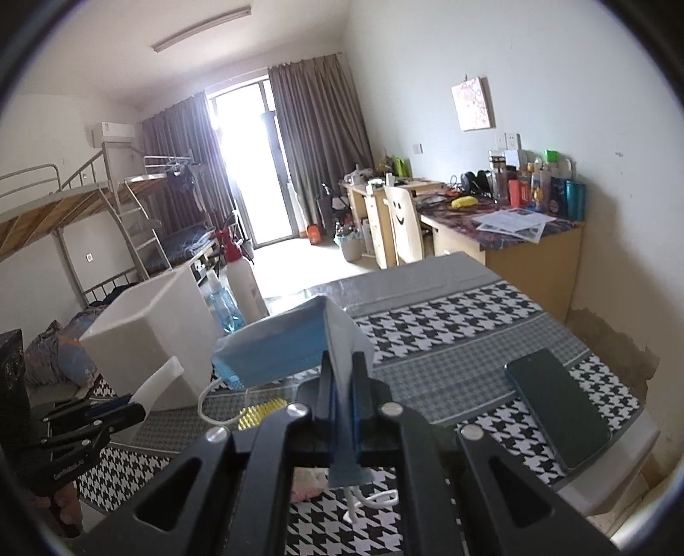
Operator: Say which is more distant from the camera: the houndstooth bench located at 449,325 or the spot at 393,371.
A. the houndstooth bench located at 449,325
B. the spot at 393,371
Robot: A
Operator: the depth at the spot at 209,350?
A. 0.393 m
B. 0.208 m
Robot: A
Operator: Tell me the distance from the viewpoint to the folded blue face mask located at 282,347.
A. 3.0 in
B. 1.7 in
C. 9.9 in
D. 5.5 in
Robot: D
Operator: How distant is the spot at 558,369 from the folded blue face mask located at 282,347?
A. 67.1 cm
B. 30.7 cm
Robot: B
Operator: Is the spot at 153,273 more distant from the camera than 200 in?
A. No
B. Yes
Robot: A
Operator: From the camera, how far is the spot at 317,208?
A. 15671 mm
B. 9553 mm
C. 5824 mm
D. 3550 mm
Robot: D
